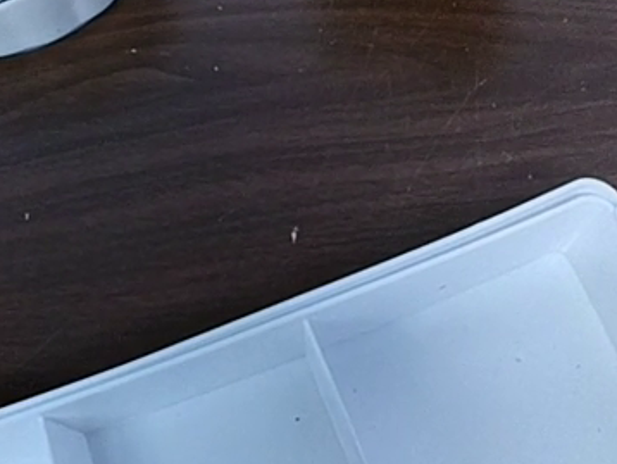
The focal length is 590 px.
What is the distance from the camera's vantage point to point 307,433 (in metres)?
0.17

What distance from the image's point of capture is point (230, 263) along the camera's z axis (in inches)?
8.04

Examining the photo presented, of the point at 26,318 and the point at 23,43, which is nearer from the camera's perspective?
the point at 26,318

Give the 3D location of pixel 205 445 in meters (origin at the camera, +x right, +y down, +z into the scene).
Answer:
(-0.031, 0.067, 0.172)

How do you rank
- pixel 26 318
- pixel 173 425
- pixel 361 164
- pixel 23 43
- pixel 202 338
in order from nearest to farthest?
pixel 202 338, pixel 173 425, pixel 26 318, pixel 361 164, pixel 23 43

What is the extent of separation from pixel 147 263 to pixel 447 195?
0.371ft

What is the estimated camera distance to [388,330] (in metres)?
0.19

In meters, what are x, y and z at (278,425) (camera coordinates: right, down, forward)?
(-0.009, 0.060, 0.175)

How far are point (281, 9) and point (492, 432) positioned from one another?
201 mm

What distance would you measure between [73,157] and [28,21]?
0.234 feet

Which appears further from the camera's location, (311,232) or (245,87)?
(245,87)

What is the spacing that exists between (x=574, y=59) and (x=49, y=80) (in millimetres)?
243

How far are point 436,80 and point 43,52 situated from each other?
0.18 m

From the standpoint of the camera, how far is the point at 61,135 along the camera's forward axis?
232 mm

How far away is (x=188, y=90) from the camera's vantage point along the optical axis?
24.0cm

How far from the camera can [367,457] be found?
170mm

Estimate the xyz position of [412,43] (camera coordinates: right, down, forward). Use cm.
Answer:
(4.7, -8.4, 25.0)

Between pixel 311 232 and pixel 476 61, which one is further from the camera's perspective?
pixel 476 61

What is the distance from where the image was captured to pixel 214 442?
17.3 cm

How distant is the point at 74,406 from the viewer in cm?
15.0

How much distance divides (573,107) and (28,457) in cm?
25.4

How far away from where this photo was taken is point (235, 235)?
0.21m

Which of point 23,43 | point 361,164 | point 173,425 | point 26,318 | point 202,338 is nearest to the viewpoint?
point 202,338
